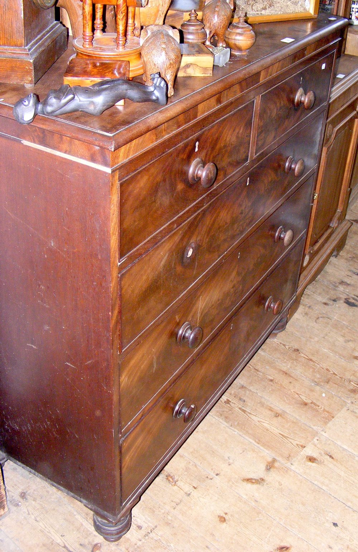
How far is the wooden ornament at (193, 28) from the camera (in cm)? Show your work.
Endpoints: (193, 9), (193, 43)
True size ~ 7.3 cm
Size in the image = 43 - 9 = 34 px
Focal length ~ 600 px
Depth = focal length * true size / size in the image = 600 * 7.3 / 34 = 128.8 cm
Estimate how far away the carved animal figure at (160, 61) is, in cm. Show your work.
Endpoints: (163, 24), (169, 97)
True size ~ 13.2 cm
Size in the image = sqrt((169 - 163)**2 + (97 - 24)**2) = 73 px
Depth = focal length * true size / size in the image = 600 * 13.2 / 73 = 108.5 cm
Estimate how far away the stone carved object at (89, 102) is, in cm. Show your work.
Endpoints: (13, 108), (167, 89)
True size ~ 25.7 cm
Size in the image = sqrt((167 - 13)**2 + (108 - 89)**2) = 155 px
Depth = focal length * true size / size in the image = 600 * 25.7 / 155 = 99.5 cm
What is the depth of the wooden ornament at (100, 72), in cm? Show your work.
Endpoints: (64, 73), (129, 75)
True size ~ 11.7 cm
Size in the image = sqrt((129 - 64)**2 + (75 - 73)**2) = 65 px
Depth = focal length * true size / size in the image = 600 * 11.7 / 65 = 108.0 cm
